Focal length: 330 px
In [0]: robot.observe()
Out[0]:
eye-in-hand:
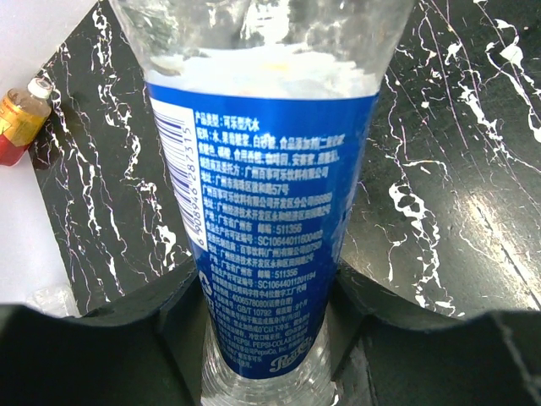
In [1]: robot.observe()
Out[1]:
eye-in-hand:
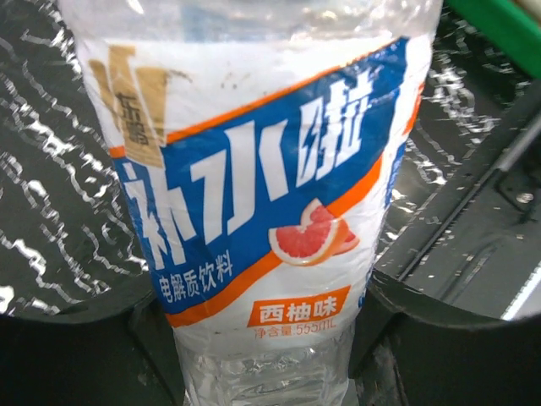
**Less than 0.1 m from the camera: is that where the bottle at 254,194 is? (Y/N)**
Y.

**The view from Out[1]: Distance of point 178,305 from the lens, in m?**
Roughly 0.076 m.

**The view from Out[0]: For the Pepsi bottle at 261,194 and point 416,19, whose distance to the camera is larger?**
The farther one is point 416,19.

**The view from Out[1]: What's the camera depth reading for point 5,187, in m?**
0.400 m.

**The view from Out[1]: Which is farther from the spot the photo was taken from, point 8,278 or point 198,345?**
My answer is point 8,278.

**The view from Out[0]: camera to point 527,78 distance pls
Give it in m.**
Point 527,78 sits about 0.289 m away.

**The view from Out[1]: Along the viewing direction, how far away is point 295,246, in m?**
Close to 0.064 m.

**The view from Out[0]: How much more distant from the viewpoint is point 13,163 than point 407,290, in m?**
Point 13,163 is 0.282 m farther back.

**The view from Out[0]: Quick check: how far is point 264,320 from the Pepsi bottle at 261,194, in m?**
About 0.036 m, straight-line.

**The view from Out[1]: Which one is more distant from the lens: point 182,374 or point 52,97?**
Point 52,97 is deeper.

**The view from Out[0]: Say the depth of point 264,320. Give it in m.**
0.083 m from the camera.

